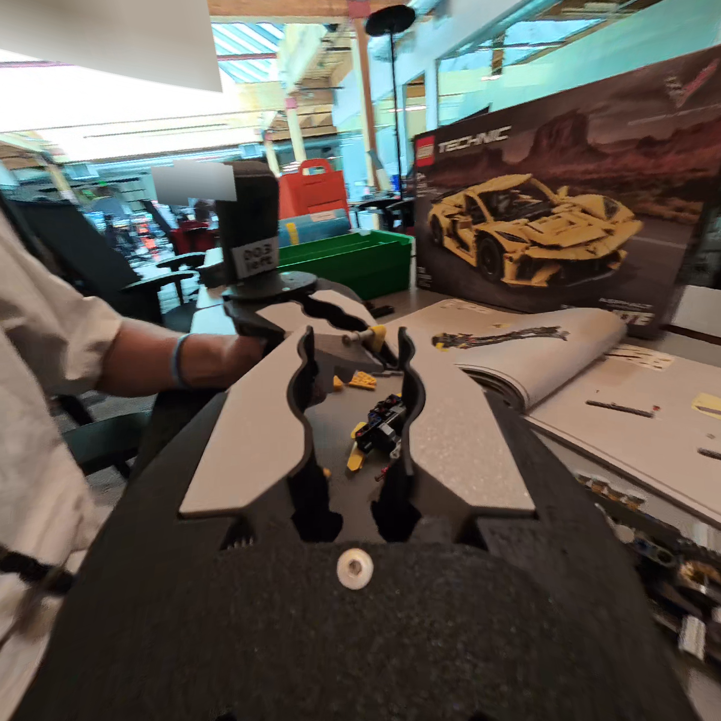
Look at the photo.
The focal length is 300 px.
Query: Determine whether the spot at [57, 467] or the spot at [406, 16] is closer to the camera.
Result: the spot at [57, 467]
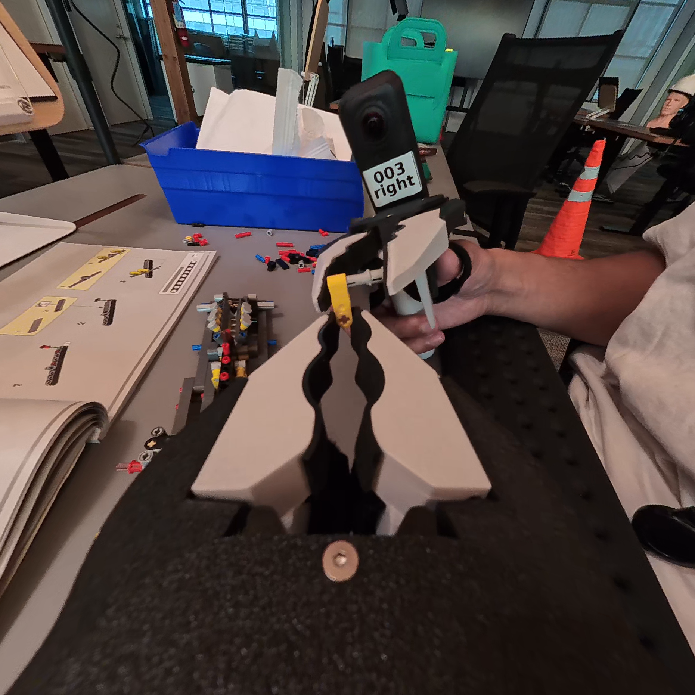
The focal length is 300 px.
Query: Determine whether the spot at [524, 437] or the spot at [20, 205] is closer to the camera.
Result: the spot at [524, 437]
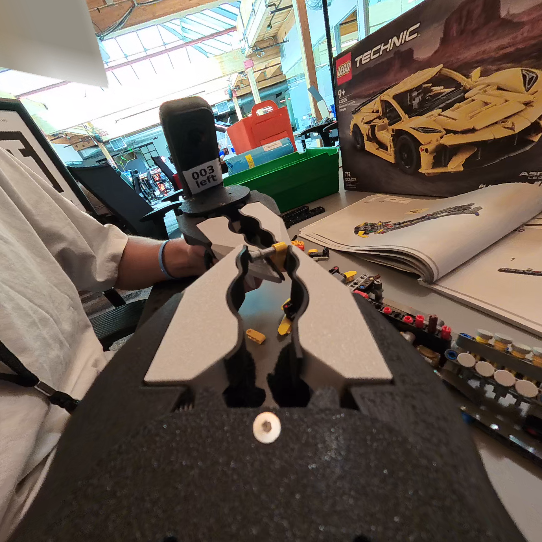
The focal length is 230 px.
Query: Determine whether the spot at [144, 231] or the spot at [319, 140] is closer to the camera.
Result: the spot at [144, 231]
